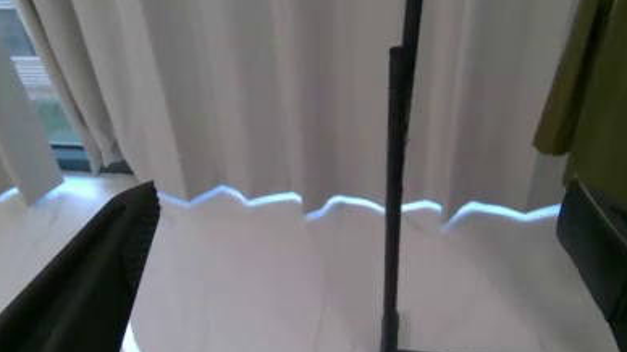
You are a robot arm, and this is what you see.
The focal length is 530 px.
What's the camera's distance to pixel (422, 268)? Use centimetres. 142.4
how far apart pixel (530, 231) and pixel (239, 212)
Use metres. 0.874
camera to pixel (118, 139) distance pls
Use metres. 1.679
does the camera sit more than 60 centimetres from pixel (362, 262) yes
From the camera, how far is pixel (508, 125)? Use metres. 1.454
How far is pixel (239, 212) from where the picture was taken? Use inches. 64.9
